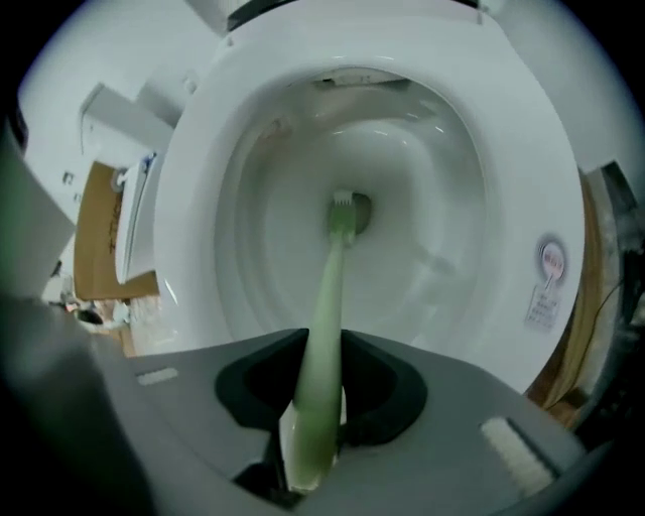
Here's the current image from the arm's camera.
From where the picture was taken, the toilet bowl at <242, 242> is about 19.7 centimeters away.
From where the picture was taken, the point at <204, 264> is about 10.1 centimeters away.
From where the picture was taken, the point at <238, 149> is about 12.3 centimeters away.
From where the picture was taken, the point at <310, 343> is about 9.6 centimeters away.
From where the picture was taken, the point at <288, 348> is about 7.7 centimeters away.
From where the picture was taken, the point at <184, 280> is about 9.3 centimeters away.
